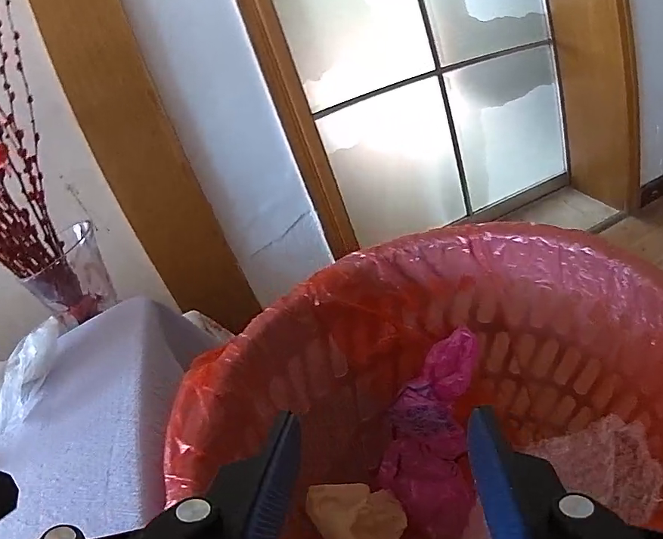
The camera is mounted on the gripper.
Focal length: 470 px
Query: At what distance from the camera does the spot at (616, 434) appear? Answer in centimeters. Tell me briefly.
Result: Approximately 25 cm.
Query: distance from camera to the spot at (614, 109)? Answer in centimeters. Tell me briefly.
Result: Close to 118 cm.
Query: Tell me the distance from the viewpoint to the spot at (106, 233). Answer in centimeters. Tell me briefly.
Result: Maybe 89 cm.
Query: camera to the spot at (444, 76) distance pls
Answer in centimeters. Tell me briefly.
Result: Estimated at 127 cm.
